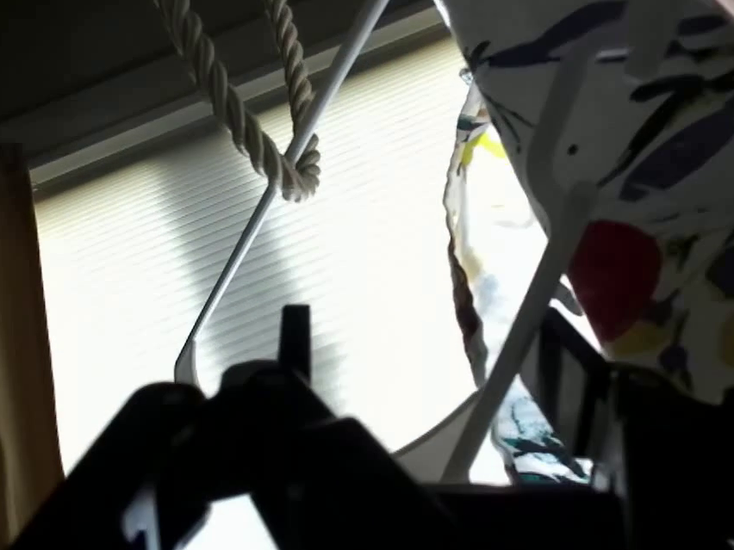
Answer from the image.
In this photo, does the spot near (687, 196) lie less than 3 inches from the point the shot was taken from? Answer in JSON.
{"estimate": false}
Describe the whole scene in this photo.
The camera looks up at a bright window covered by a pale, finely ridged blind, with dark gripper parts silhouetted along the bottom. A twisted rope loops around a thin white rod in front of the window. On the right hangs white fabric with a colourful print, including a red shape and dark leaf-like marks.
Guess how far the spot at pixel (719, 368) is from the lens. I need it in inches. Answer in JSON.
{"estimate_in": 7.1}
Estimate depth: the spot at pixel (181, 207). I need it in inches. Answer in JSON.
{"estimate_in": 44.0}
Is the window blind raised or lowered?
The blind is lowered over the window.
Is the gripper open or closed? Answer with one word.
Open
